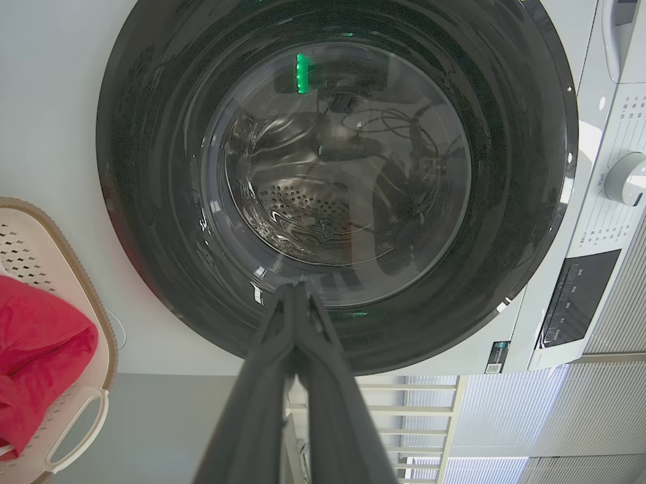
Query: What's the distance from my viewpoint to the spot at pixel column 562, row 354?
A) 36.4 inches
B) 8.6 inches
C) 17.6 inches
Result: C)
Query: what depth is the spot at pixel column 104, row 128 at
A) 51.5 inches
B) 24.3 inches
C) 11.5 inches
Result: C)
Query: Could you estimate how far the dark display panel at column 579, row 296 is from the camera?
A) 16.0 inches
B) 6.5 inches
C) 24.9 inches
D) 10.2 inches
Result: A)
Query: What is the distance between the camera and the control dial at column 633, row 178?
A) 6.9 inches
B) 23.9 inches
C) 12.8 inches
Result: C)
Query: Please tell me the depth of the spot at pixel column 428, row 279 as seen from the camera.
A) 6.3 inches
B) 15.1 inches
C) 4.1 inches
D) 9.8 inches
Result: B)
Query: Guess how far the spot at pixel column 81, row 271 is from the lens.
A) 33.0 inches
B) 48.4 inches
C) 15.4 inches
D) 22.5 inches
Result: C)
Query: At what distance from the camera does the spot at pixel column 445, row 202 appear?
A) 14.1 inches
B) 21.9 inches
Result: A)
